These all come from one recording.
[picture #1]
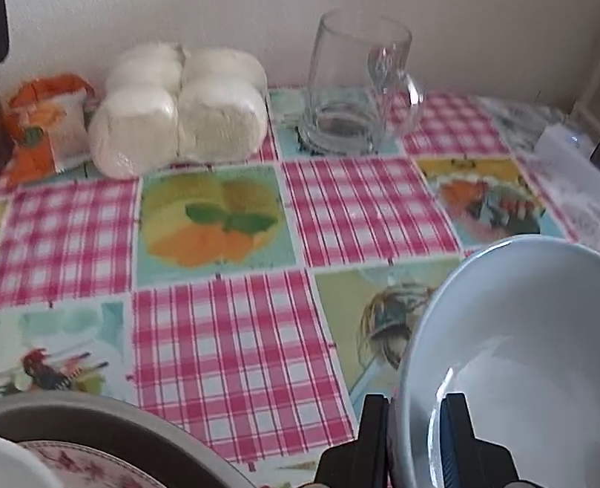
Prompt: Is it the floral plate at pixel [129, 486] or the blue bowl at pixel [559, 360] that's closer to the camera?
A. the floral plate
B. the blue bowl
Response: B.

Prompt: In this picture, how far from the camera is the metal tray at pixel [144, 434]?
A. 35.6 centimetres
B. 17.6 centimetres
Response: B.

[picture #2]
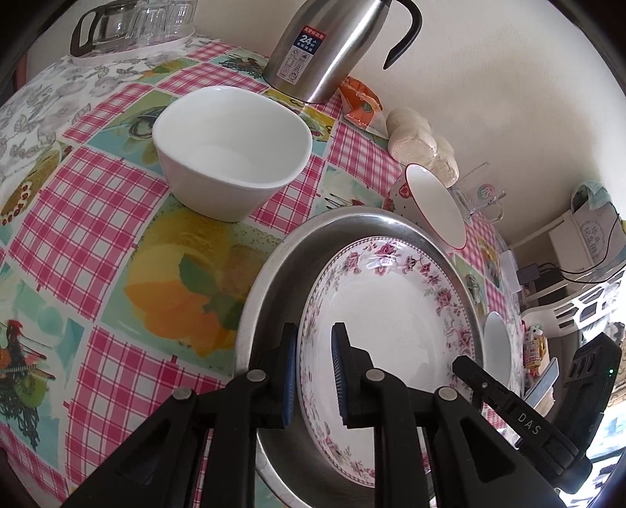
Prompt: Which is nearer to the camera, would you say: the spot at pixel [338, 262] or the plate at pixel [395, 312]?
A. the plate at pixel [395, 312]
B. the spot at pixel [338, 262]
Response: B.

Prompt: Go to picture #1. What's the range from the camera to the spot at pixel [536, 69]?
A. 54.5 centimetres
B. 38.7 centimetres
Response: A.

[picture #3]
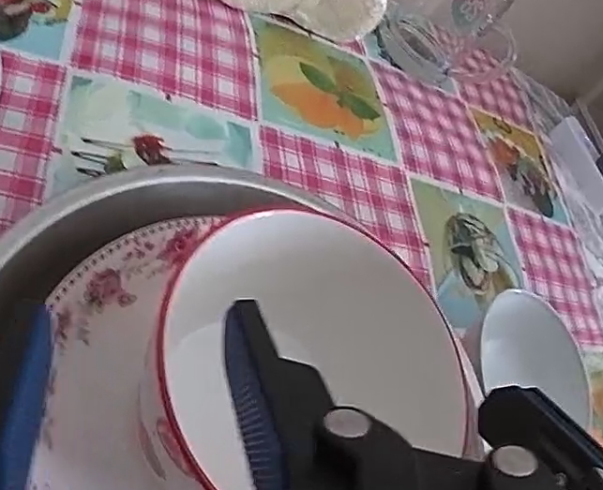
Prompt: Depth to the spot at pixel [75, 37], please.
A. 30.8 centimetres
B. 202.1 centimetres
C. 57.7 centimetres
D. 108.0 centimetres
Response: A.

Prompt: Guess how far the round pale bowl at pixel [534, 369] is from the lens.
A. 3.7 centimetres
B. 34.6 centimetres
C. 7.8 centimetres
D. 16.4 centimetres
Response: B.

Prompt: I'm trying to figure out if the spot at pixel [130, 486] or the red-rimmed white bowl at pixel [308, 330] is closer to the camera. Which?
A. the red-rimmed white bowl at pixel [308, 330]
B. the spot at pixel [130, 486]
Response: B.

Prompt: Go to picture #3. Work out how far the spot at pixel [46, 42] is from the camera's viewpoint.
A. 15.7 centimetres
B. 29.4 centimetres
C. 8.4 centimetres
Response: B.

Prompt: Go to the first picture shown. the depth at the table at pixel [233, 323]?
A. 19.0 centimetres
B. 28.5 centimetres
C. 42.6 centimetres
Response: B.

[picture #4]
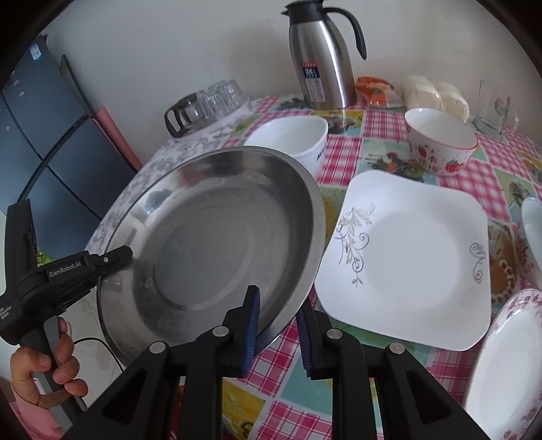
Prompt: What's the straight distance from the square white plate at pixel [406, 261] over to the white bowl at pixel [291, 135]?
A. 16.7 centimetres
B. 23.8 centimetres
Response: B.

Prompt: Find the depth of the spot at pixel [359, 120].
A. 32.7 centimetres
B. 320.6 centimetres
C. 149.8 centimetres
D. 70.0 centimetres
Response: A.

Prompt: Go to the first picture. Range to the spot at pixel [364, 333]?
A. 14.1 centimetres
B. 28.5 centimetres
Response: B.

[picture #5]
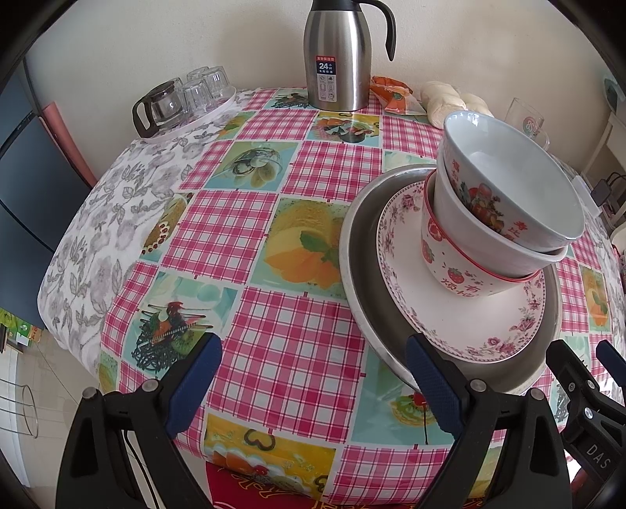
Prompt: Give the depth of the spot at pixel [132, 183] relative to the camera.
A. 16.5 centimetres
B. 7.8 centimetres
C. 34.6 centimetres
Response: C.

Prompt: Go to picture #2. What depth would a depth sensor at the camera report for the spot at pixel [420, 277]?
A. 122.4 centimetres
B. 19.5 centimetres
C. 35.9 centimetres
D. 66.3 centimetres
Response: B.

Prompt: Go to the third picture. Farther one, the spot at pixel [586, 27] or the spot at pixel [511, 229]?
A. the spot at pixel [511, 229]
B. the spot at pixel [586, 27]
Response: B.

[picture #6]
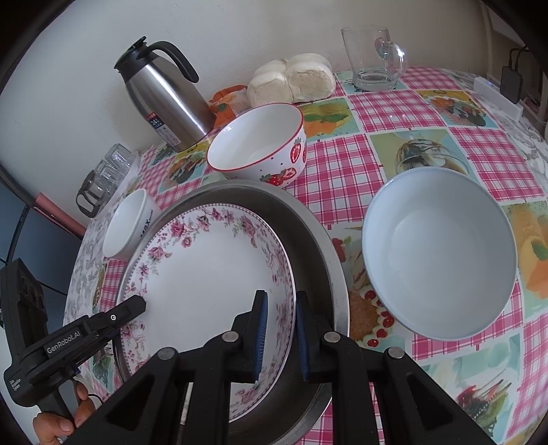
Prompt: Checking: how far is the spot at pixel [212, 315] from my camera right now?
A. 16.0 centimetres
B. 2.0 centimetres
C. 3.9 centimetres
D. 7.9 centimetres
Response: A.

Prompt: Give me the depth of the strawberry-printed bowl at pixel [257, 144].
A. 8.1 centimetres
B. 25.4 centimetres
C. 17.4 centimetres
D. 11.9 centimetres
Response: B.

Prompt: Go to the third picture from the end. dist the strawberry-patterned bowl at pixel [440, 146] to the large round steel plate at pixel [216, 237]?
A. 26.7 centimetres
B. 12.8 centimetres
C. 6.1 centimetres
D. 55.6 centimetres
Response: A.

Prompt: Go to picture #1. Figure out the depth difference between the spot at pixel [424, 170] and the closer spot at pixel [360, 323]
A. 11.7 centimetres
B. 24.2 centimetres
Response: A.

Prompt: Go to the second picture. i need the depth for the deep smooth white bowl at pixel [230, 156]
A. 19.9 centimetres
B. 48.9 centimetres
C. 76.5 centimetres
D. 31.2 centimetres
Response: A.

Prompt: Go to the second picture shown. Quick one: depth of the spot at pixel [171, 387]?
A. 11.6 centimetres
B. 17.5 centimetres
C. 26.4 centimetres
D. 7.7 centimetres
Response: A.

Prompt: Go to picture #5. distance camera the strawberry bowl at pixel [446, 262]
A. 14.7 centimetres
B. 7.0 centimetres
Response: A.

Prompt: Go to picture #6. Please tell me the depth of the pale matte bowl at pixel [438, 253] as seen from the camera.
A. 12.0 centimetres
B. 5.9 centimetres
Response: A.

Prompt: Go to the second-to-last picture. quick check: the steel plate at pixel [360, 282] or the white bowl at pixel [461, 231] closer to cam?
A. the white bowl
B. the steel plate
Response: A.

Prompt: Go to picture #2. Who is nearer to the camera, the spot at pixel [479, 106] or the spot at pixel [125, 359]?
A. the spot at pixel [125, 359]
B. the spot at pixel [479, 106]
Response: A.

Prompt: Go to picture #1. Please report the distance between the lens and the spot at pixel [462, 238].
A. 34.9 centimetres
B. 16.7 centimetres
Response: A.

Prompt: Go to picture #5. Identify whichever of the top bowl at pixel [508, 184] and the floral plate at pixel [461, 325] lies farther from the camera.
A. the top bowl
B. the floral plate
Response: B.

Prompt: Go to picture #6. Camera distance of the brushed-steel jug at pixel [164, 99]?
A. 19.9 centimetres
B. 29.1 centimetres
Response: B.

